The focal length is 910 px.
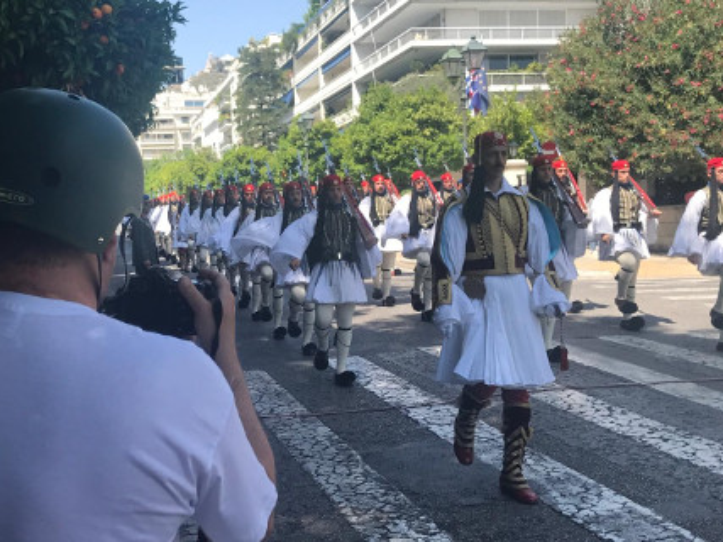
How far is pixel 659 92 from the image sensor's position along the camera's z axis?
81.6 feet

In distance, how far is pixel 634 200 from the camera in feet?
40.3

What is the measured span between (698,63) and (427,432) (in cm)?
2058

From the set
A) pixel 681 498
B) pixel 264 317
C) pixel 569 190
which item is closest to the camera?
pixel 681 498

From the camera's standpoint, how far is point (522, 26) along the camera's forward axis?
2260 inches

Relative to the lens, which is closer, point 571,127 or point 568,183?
point 568,183

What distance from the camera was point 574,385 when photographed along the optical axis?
7935 mm

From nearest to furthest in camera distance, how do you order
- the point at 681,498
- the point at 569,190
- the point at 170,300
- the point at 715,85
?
the point at 170,300
the point at 681,498
the point at 569,190
the point at 715,85

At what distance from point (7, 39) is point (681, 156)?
21.4m

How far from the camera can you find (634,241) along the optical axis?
12.2 m

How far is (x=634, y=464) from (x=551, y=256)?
1.31 m

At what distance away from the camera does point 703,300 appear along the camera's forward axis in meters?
14.4

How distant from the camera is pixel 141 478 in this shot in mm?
1154

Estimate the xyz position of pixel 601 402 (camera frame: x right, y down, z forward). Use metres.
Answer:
(1.84, 1.01, 7.23)

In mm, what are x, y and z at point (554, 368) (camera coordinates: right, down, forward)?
(1804, 917, 8791)

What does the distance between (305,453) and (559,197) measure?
5.66 metres

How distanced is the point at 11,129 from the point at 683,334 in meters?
10.5

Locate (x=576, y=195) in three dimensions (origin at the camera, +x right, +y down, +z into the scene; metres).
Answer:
(2.69, -0.95, 11.81)

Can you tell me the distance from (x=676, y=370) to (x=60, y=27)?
6.10 meters

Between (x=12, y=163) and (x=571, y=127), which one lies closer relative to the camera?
(x=12, y=163)

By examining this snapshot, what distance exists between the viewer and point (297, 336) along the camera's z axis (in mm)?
11833

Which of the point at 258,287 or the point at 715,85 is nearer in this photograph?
the point at 258,287

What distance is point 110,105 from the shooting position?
7.43m
